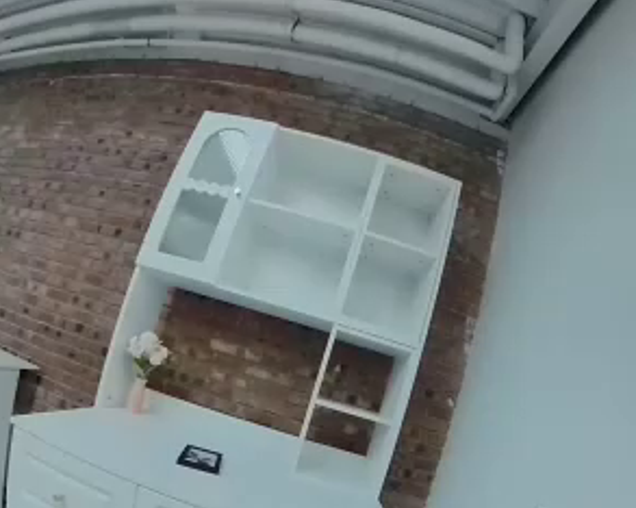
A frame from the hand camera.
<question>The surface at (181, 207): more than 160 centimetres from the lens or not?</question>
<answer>No.</answer>
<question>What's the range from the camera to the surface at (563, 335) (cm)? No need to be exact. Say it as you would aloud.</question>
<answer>Eighty-one centimetres.</answer>
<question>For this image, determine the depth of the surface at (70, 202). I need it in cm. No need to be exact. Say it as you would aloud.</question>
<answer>One hundred fifty-five centimetres.</answer>
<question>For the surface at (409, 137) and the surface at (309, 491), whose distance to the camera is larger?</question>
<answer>The surface at (409, 137).</answer>
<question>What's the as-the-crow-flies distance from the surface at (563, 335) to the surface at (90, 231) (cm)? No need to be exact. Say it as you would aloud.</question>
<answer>One hundred ninety-eight centimetres.</answer>
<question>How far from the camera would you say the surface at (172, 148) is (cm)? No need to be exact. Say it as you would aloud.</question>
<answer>One hundred sixty-four centimetres.</answer>
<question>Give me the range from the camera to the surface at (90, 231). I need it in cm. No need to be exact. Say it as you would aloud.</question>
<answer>One hundred forty-nine centimetres.</answer>
